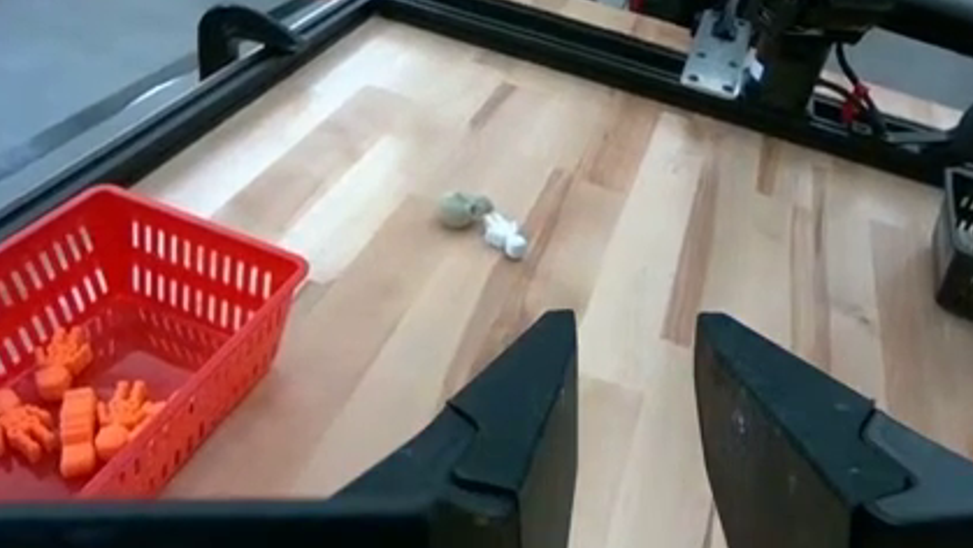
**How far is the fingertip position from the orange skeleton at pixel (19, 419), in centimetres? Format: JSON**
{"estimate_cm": 29.8}

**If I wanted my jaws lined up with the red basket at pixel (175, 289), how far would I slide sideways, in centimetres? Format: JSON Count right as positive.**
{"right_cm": -19.9}

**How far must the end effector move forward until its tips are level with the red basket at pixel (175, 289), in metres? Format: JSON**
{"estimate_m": 0.224}

